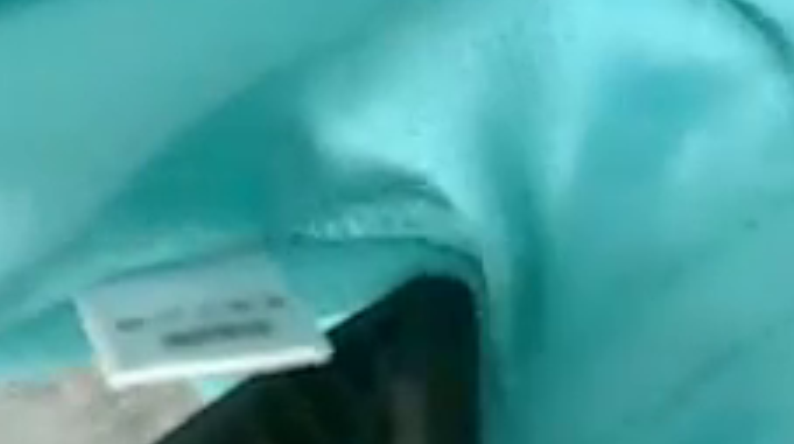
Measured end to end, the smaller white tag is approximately 1.5 cm.
